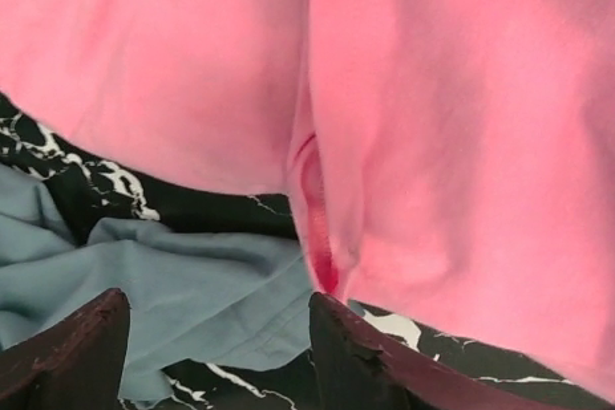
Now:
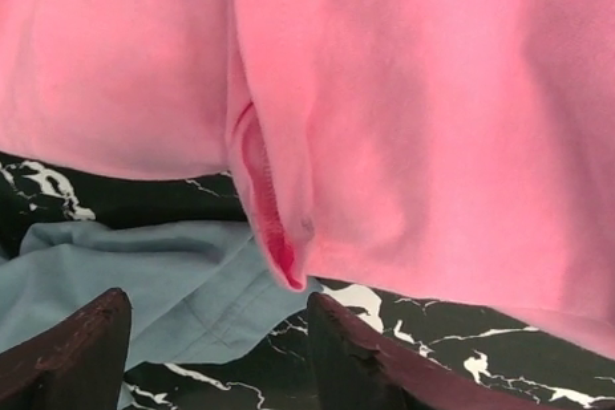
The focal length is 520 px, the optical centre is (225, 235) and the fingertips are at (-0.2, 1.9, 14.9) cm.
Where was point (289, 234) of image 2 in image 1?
[336, 259]
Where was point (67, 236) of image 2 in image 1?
[131, 233]
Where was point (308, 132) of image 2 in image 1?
[365, 166]
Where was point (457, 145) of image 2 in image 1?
[507, 195]
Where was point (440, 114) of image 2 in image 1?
[493, 165]
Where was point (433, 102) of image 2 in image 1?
[487, 153]
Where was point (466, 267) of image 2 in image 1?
[505, 312]
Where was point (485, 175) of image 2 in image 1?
[531, 227]
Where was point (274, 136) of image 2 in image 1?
[331, 166]
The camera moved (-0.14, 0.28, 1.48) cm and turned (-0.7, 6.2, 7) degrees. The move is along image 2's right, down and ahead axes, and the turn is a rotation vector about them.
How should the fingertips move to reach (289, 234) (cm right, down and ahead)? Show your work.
In image 1: (336, 259)
Lens distortion: small
Corrected for the turn = (336, 259) rotated by (0.7, -6.2, -7) degrees = (280, 242)
Shift in x = 280 - 289 = -9 px, too small to triangulate
Estimated depth ≈ 17.6 cm
Right of the camera = (x - centre x) × depth / focal length = (289 - 225) × 17.6 / 520 = 2.2 cm
Down from the camera = (y - centre y) × depth / focal length = (234 - 235) × 17.6 / 520 = 0.0 cm
Offset = (right, down, depth) - fingertips = (2.2, 0.0, 17.6) - (-0.2, 1.9, 14.9) = (2.4, -1.9, 2.7) cm
Is that point where the fingertips would close? no
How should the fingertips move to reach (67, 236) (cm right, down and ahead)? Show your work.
In image 1: (131, 233)
Lens distortion: small
Corrected for the turn = (131, 233) rotated by (0.7, -6.2, -7) degrees = (72, 242)
Shift in y = 242 - 236 = 6 px, too small to triangulate
Estimated depth ≈ 25.4 cm
Right of the camera = (x - centre x) × depth / focal length = (67 - 225) × 25.4 / 520 = -7.7 cm
Down from the camera = (y - centre y) × depth / focal length = (236 - 235) × 25.4 / 520 = 0.0 cm
Offset = (right, down, depth) - fingertips = (-7.7, 0.0, 25.4) - (-0.2, 1.9, 14.9) = (-7.5, -1.9, 10.5) cm
Is that point where the fingertips would close? no
